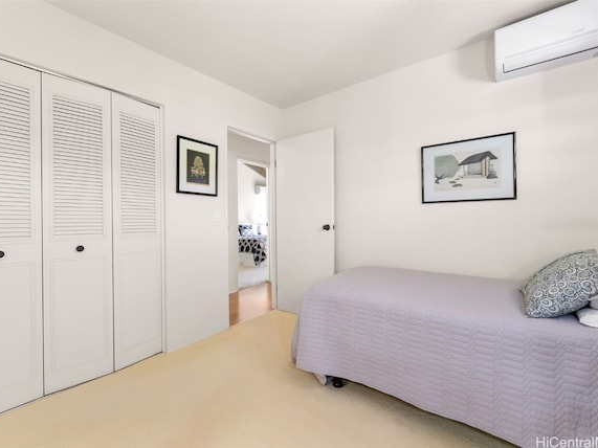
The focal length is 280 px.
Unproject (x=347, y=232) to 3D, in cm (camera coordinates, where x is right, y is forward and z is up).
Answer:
(49, 292, -9)

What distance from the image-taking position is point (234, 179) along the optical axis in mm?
4111

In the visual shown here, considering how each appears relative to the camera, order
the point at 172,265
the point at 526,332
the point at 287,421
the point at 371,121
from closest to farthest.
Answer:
the point at 526,332 → the point at 287,421 → the point at 172,265 → the point at 371,121

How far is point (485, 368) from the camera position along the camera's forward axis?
126cm

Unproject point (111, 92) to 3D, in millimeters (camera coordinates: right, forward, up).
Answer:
(-1355, 1933, 947)

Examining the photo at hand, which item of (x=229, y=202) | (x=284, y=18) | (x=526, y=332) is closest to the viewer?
(x=526, y=332)

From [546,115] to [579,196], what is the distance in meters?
0.59

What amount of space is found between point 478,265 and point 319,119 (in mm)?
2101

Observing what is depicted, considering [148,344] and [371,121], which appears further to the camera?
[371,121]

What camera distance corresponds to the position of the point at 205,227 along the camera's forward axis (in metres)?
2.55

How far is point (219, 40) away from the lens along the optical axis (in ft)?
6.78

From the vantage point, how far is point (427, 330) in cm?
140

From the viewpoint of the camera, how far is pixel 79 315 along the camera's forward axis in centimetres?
177

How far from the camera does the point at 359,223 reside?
9.32 feet

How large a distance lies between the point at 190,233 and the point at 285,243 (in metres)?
1.18

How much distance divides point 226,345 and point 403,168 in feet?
7.34

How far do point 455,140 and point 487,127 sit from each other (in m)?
0.23

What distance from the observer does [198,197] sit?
2.49 metres

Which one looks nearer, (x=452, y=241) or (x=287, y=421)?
(x=287, y=421)

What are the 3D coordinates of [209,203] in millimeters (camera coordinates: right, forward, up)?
(-851, 2586, 194)

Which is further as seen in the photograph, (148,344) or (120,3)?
(148,344)

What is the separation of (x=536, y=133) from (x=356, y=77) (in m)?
1.53

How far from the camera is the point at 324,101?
3.09 meters
